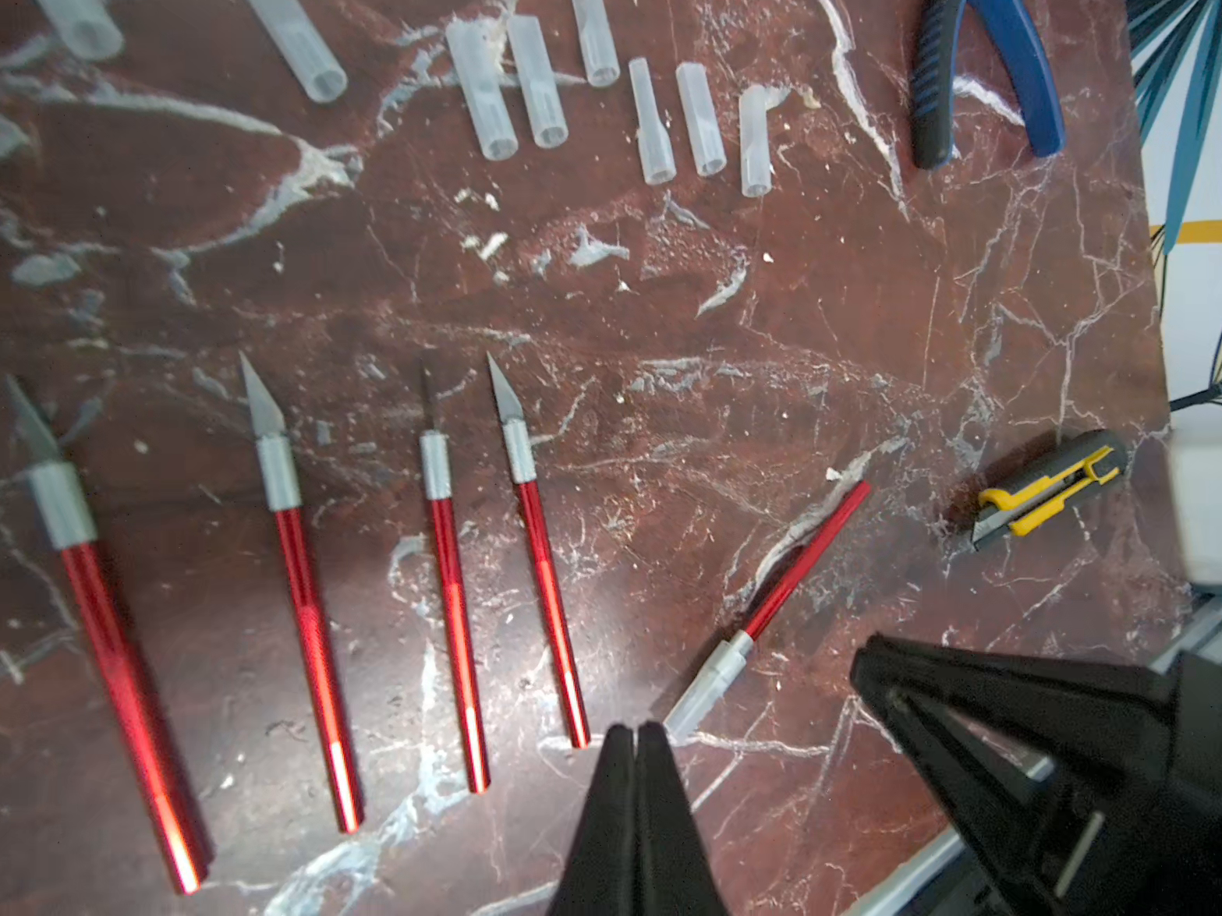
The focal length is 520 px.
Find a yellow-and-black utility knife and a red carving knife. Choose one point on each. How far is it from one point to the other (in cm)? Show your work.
Yellow-and-black utility knife: at (1079, 469), depth ≈ 31.6 cm
Red carving knife: at (278, 472), depth ≈ 15.3 cm
Offset across the image ≈ 37.5 cm
Depth offset = 31.6 − 15.3 = 16.3 cm
Distance = √(offset across the image² + depth offset²) = √(37.5² + 16.3²) = 40.9 cm
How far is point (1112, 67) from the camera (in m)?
0.374
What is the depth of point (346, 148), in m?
0.167
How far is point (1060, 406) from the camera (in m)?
0.341
